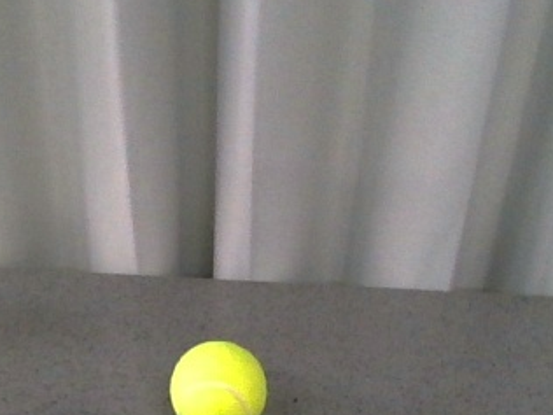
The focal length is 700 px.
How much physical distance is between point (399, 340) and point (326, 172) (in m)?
0.170

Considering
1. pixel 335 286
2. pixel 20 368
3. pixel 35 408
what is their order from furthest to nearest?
pixel 335 286 > pixel 20 368 > pixel 35 408

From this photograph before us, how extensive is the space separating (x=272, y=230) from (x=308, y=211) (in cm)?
4.0

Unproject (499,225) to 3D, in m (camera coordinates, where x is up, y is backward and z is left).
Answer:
(-0.019, -0.713, -0.217)

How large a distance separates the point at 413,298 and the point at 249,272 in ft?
0.523

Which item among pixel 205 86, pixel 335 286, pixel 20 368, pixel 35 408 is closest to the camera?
pixel 35 408

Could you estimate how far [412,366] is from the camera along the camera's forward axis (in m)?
0.578

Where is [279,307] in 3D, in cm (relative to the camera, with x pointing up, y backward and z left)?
(-9.4, -65.1, -0.2)

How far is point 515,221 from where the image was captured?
714mm

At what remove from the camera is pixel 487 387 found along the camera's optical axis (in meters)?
0.561

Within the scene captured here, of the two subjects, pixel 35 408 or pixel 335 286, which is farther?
pixel 335 286

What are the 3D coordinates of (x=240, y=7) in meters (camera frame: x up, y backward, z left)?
(0.157, -0.571, 0.030)

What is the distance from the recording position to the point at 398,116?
2.093 feet

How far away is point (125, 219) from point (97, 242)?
51 mm

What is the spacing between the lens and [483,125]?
24.32 inches

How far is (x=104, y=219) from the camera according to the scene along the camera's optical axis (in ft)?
2.179

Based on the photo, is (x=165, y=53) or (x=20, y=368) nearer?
(x=20, y=368)

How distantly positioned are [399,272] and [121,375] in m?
0.301

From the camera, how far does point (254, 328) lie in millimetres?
616

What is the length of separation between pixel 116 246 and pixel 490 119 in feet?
1.179

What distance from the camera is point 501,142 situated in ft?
2.167

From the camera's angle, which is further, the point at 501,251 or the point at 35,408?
the point at 501,251

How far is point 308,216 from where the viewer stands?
0.684 m
